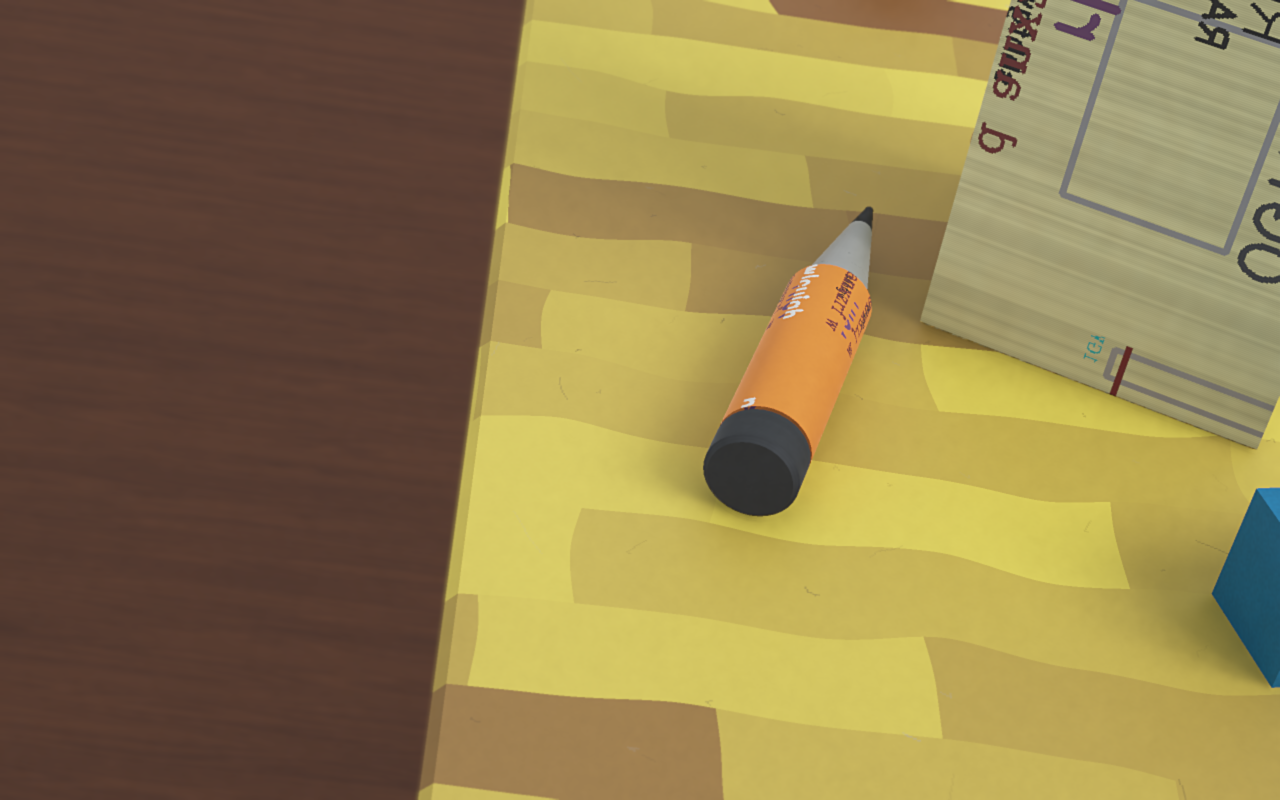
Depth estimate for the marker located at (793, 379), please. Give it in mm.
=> 383 mm
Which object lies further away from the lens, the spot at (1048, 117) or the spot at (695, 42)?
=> the spot at (695, 42)
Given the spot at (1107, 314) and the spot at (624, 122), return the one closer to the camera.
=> the spot at (1107, 314)
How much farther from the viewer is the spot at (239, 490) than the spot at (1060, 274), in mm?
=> 1290 mm
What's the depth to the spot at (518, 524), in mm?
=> 367 mm
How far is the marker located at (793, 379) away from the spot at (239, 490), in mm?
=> 1370 mm
